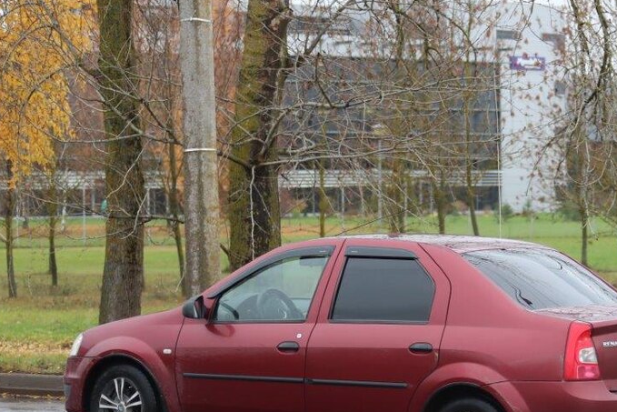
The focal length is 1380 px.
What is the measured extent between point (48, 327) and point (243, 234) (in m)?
12.5

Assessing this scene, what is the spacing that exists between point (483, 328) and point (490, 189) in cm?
7134

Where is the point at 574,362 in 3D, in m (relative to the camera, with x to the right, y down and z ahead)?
(1.55, 0.91, 7.96)

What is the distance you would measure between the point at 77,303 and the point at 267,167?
20.7m

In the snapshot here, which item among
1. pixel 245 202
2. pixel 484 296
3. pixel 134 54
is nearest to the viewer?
pixel 484 296

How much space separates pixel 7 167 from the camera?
3559 cm

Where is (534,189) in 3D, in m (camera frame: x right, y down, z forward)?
(7.22, -0.53, 43.82)

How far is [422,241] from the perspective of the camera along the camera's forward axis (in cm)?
901

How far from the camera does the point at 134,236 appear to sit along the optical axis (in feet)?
57.8

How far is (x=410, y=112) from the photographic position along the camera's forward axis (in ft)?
47.6

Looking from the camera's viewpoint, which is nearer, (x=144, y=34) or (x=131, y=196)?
(x=131, y=196)

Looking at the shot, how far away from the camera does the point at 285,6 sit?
13784 mm

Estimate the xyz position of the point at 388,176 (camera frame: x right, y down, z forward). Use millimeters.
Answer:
(1147, -418, 19809)

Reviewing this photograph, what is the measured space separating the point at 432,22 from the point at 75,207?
1025cm

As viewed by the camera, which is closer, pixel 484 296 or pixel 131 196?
pixel 484 296

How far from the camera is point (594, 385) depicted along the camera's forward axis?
799 centimetres

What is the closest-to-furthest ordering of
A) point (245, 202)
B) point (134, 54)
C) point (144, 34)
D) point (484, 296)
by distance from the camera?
point (484, 296)
point (245, 202)
point (134, 54)
point (144, 34)

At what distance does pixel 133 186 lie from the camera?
16526 mm

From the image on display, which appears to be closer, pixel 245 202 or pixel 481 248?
pixel 481 248

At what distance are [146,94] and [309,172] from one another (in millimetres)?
2161

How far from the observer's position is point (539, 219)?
78124mm

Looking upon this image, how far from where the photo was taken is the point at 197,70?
12.2 meters

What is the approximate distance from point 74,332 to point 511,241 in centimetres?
1622
